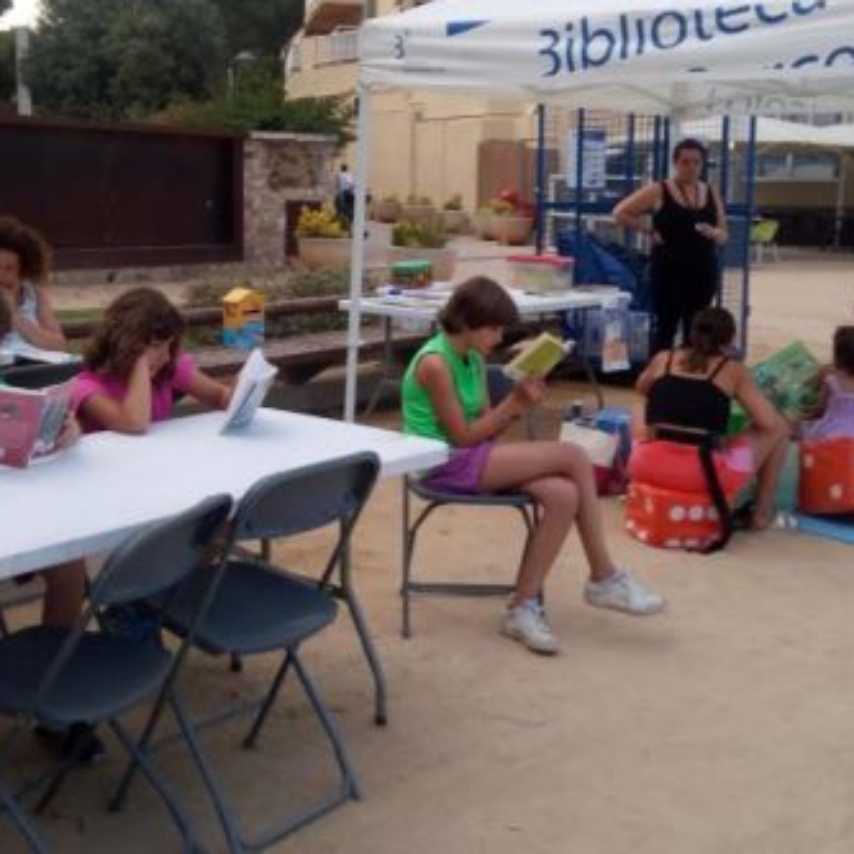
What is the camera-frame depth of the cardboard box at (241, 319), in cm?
685.2
